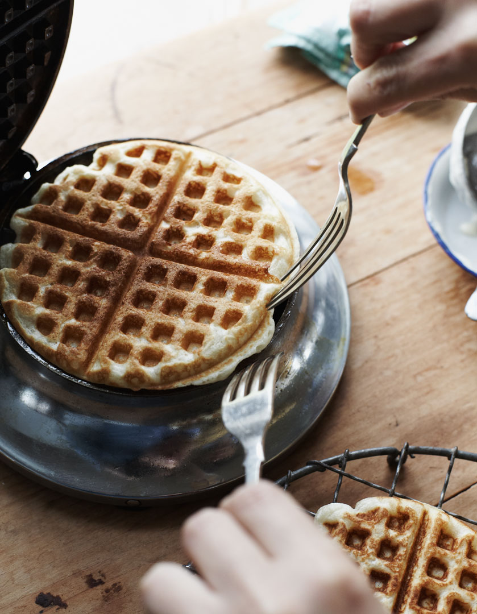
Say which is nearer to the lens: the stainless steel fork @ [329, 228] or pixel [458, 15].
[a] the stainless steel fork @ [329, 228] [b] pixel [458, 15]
[b] pixel [458, 15]
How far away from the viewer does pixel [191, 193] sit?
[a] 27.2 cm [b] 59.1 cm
[b] 59.1 cm
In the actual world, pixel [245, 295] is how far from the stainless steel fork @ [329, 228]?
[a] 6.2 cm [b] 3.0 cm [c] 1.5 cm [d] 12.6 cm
[a] 6.2 cm
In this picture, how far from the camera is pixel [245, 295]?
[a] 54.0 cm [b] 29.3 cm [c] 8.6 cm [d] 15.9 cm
[a] 54.0 cm
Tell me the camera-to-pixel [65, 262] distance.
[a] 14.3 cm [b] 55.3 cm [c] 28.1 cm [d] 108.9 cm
[b] 55.3 cm
